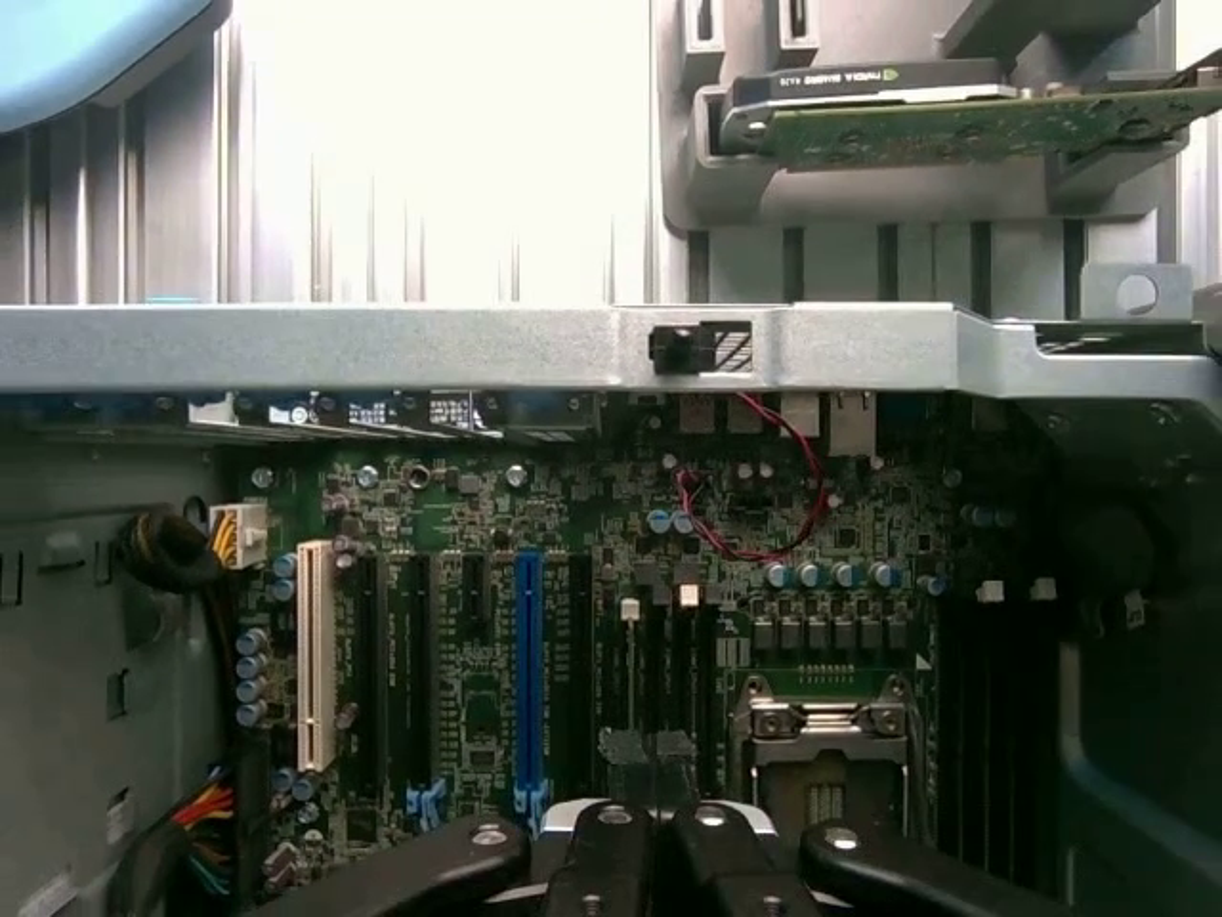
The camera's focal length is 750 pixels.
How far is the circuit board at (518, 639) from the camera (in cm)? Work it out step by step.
True size ≈ 27.1 cm
Endpoints: (262, 666), (940, 595)
Size in the image = sqrt((940 - 262)^2 + (666 - 595)^2) = 682 px
Depth = focal length * true size / size in the image = 750 * 27.1 / 682 = 29.8 cm
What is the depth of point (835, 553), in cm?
29.8
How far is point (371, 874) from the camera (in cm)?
8.1
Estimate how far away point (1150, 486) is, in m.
0.24
